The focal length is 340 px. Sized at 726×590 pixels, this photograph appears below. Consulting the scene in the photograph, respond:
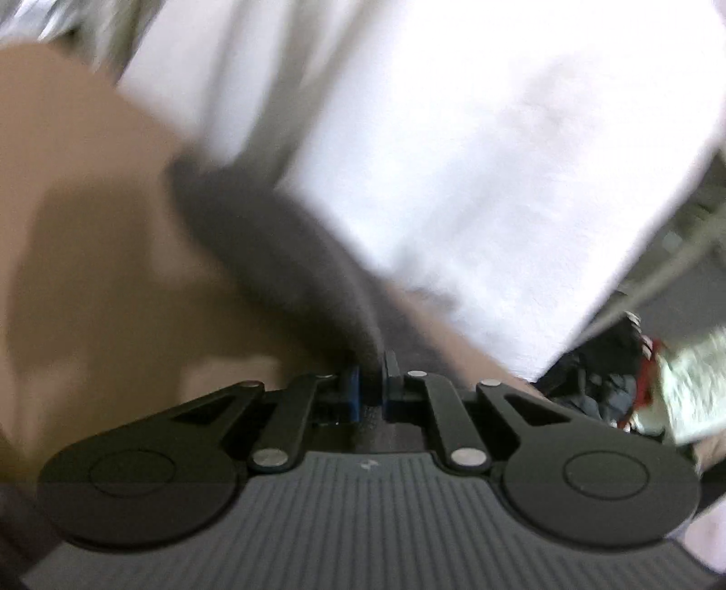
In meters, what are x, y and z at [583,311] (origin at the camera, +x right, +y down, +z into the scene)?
(0.316, 0.018, 0.421)

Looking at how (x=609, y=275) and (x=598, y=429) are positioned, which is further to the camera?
(x=609, y=275)

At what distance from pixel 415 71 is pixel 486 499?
0.382 meters

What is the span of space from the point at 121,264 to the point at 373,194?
0.283m

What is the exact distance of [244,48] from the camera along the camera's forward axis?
1.169 feet

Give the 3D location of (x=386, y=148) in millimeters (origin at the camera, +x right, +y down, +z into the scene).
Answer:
(22, -169, 353)

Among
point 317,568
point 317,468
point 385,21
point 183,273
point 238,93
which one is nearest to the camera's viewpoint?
point 317,568

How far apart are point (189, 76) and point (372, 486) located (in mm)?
565

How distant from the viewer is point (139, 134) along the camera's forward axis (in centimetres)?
22.0

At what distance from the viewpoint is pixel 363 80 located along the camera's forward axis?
1.024 feet

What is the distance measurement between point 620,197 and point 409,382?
0.412 m

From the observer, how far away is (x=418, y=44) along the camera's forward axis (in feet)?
0.943

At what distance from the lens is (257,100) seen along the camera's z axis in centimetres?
37.2

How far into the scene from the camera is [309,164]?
1.187 ft

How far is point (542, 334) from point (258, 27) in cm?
60.7

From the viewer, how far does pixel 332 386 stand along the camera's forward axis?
0.369ft

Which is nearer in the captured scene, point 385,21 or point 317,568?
point 317,568

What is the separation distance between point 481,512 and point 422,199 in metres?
0.368

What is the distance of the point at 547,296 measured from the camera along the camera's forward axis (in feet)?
1.364

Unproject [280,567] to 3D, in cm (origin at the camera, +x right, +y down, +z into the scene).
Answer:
(-1.3, 4.0, 3.7)

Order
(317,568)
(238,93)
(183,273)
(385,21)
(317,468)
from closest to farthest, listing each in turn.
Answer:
(317,568), (317,468), (183,273), (385,21), (238,93)

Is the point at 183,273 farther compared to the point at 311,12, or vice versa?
the point at 311,12

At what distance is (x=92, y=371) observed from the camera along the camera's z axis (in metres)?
0.125
